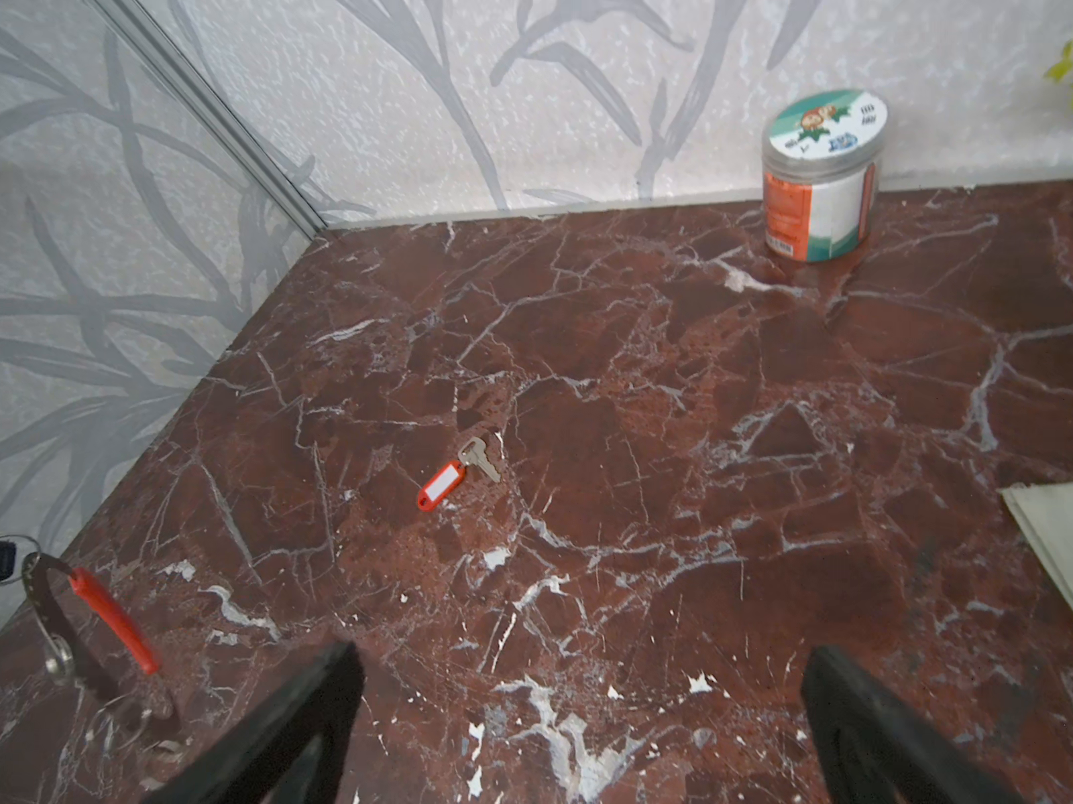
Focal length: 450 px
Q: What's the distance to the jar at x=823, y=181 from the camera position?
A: 320 mm
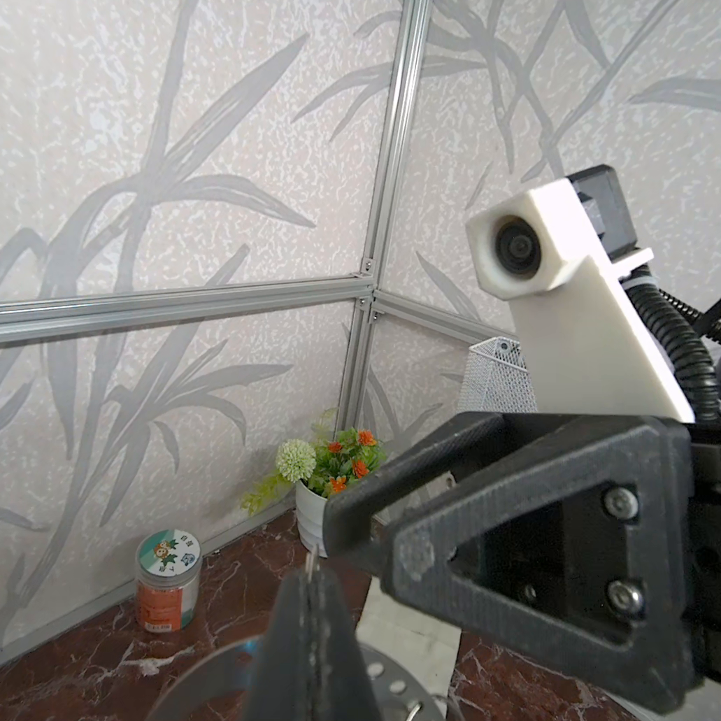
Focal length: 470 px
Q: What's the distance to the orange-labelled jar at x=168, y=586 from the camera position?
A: 578 mm
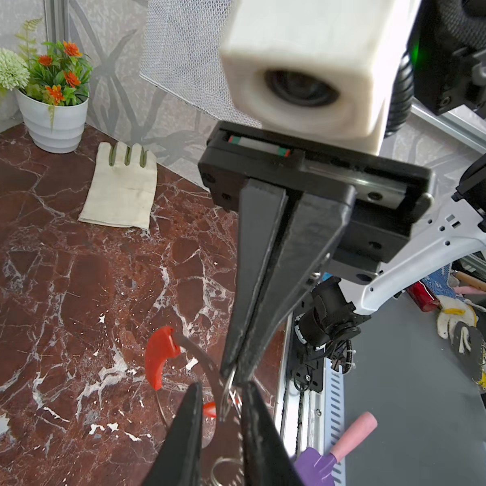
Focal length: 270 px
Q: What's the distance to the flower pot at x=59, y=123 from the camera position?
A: 536 mm
